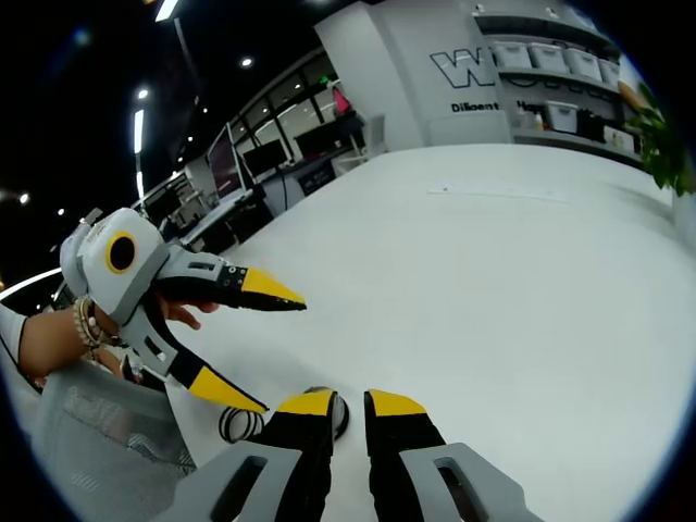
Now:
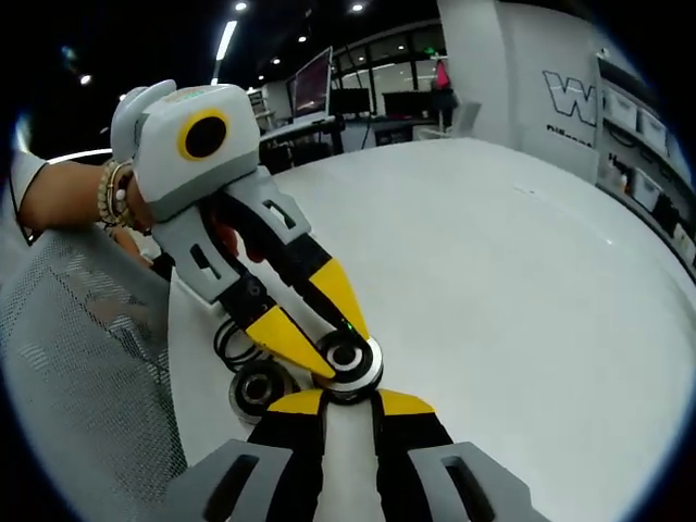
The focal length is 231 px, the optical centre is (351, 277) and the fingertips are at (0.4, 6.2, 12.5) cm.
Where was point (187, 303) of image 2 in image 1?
[187, 407]
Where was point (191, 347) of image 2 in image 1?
[205, 442]
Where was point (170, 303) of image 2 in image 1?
[173, 411]
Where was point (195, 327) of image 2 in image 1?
[201, 425]
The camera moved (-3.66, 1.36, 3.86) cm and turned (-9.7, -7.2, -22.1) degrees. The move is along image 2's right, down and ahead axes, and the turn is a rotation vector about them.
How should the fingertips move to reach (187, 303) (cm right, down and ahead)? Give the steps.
In image 1: (187, 407)
Lens distortion: too large to triangulate
Depth by eye ~ 19.7 cm
Right of the camera ~ -17.1 cm
Down from the camera ~ 2.8 cm
From the fingertips = (right, down, depth) - fingertips = (-17.1, 2.8, 19.7) - (0.4, 6.2, 12.5) = (-17.5, -3.4, 7.2) cm
Between the fingers? no
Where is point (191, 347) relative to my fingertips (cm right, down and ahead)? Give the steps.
In image 1: (205, 442)
Lens distortion: too large to triangulate
Depth by eye ~ 15.6 cm
Right of the camera ~ -13.5 cm
Down from the camera ~ 6.0 cm
From the fingertips = (right, down, depth) - fingertips = (-13.5, 6.0, 15.6) - (0.4, 6.2, 12.5) = (-13.9, -0.2, 3.1) cm
Between the fingers? no
